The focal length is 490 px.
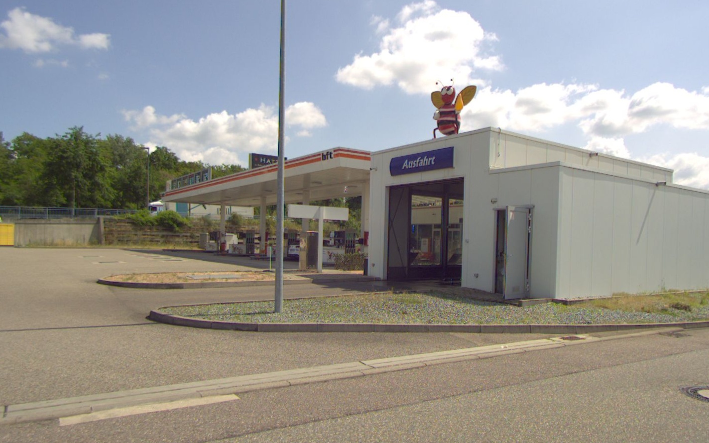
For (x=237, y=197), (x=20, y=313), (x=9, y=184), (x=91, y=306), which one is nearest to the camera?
(x=20, y=313)

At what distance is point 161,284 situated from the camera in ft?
42.5

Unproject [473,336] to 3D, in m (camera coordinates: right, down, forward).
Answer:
(2.01, 1.87, 8.27)

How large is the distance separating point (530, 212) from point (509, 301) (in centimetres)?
259

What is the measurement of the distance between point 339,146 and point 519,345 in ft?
51.8

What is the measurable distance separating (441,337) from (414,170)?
28.9 ft

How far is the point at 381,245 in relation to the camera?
17448mm

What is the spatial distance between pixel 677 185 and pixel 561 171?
655 centimetres

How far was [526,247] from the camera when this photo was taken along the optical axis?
12.7 metres

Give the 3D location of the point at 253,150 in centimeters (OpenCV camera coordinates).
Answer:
(-775, -527, 3759)

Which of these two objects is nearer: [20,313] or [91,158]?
[20,313]

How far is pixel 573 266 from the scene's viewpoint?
12.7 metres

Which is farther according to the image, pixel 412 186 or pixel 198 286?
pixel 412 186

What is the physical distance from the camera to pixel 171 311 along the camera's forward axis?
8.45 m

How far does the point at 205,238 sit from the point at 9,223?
17642mm

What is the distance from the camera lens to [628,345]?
773cm

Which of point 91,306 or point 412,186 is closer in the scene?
point 91,306

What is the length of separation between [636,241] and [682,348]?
7.60m

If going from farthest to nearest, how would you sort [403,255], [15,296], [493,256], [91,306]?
[403,255], [493,256], [15,296], [91,306]

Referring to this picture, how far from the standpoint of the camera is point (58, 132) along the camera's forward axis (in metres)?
49.3

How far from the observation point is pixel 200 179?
36.5 meters

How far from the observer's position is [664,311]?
37.6 feet

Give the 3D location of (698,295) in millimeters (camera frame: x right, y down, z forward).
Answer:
(9441, 1984, 13805)
